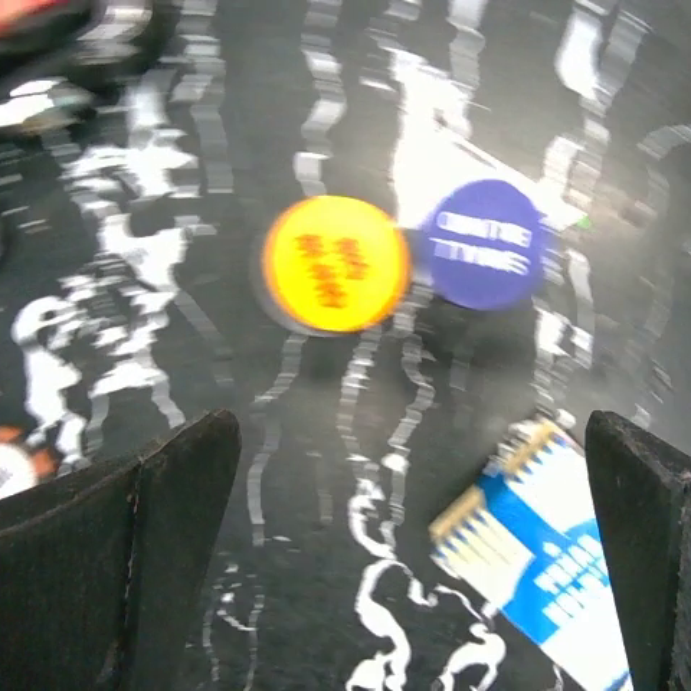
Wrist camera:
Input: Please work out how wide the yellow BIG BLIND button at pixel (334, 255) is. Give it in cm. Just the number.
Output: 5.4
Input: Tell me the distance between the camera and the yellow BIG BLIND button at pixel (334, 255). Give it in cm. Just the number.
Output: 22.6
